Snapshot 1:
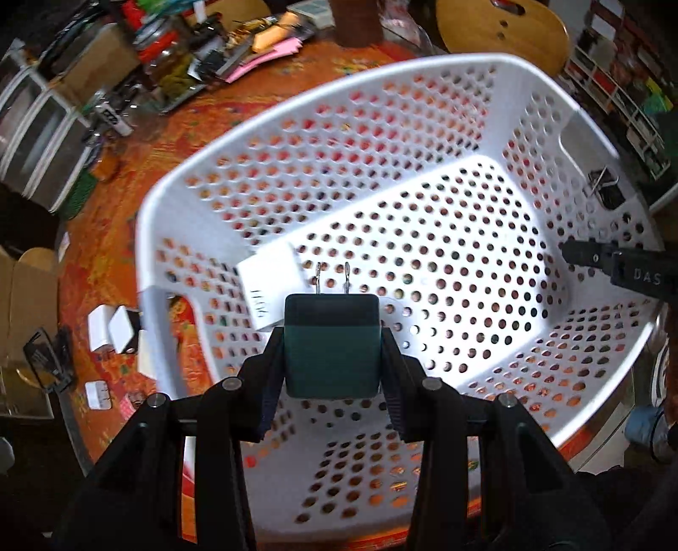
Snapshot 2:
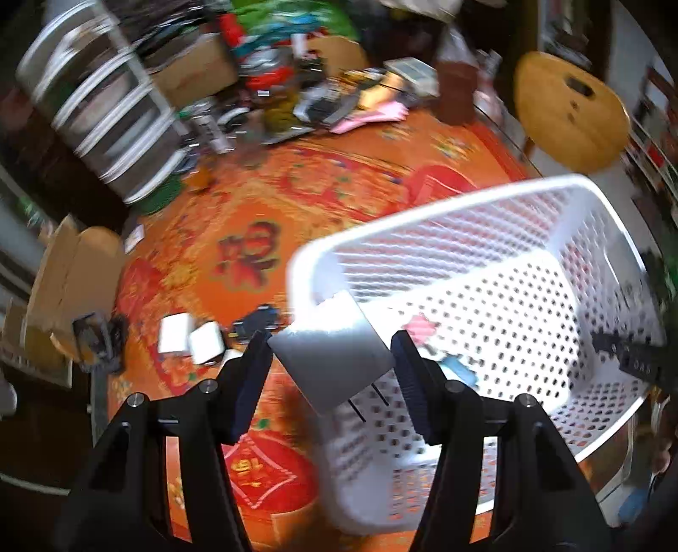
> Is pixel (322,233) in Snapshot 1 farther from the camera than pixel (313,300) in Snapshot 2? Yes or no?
yes
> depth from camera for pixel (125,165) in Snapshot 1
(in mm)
about 379 mm
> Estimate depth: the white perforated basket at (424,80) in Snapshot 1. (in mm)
about 137 mm
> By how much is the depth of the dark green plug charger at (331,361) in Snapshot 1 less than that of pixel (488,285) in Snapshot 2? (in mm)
152 mm
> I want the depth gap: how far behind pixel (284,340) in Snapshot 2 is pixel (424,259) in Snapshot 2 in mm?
about 128 mm
